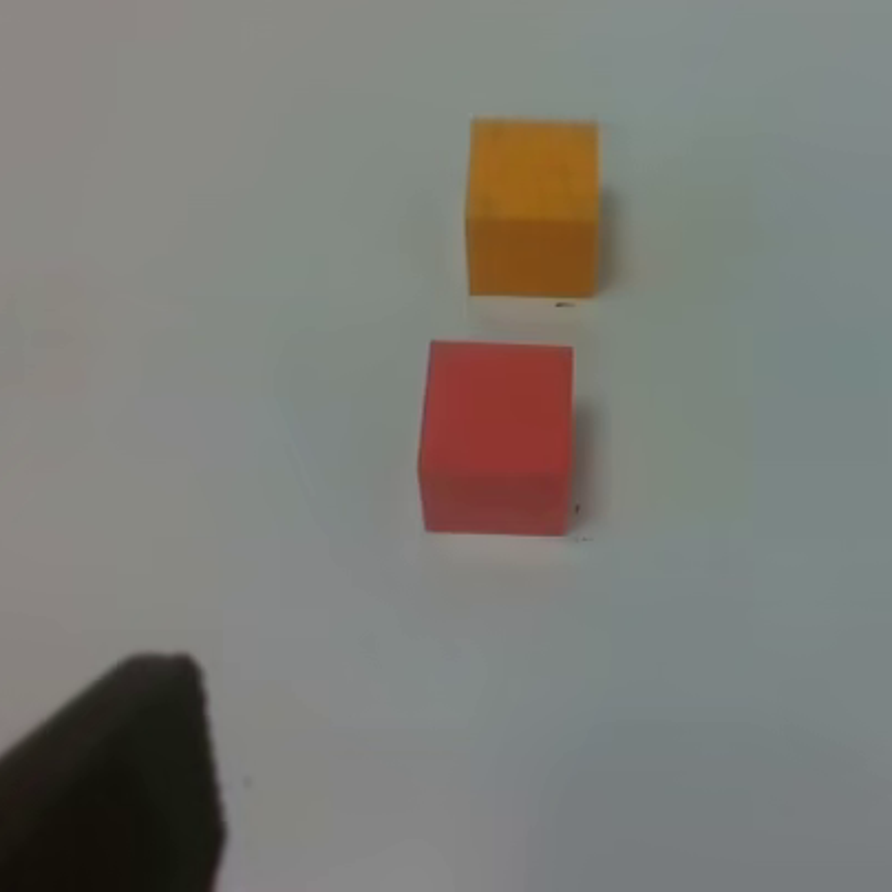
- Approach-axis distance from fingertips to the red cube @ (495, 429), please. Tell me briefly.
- 22.9 cm in the pointing direction.
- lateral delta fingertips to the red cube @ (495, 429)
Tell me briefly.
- About 2.8 cm to the left, I think.
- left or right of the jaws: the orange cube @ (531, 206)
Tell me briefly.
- My answer: left.
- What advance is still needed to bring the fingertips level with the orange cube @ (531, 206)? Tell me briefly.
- About 29.8 cm, forward only.
